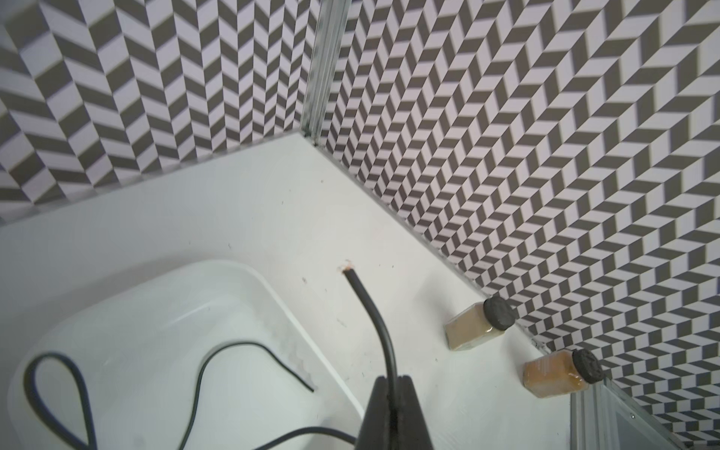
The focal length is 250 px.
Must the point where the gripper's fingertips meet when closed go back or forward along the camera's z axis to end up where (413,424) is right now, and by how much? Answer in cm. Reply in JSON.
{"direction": "back", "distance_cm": 2.7}

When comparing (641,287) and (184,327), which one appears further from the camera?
(641,287)

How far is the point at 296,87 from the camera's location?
0.465 metres

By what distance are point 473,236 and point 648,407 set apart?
0.442m

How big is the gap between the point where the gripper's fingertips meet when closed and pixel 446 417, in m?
0.296

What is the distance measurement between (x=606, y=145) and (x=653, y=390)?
436mm

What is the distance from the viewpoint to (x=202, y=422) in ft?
0.755

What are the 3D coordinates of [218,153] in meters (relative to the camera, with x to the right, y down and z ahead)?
(-0.279, -0.142, 0.415)

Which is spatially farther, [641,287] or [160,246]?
[641,287]

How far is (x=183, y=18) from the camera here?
27.9 centimetres

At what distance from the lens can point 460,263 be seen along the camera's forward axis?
0.546m

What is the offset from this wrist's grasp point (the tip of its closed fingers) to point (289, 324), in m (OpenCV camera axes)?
(-0.106, 0.030, 0.180)

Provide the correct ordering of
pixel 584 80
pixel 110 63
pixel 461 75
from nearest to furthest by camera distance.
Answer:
pixel 110 63
pixel 584 80
pixel 461 75

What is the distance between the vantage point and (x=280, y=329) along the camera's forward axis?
287 mm

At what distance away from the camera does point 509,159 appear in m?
0.407

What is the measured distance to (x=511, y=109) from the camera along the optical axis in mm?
373

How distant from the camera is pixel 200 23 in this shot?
293 millimetres

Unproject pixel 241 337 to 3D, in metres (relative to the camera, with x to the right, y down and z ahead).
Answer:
(-0.162, 0.096, 0.278)

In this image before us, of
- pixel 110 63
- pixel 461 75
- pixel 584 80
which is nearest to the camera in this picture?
pixel 110 63

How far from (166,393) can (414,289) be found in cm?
32.4

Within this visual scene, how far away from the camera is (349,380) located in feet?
0.982

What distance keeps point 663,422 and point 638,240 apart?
1.215 ft

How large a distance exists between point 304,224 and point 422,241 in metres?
0.234

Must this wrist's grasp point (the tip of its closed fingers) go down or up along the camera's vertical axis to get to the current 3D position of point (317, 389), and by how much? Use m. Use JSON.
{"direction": "down", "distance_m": 0.098}

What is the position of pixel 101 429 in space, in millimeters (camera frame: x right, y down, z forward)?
(-230, 136, 200)

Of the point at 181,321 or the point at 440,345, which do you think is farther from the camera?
the point at 440,345

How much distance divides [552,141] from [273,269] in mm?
433
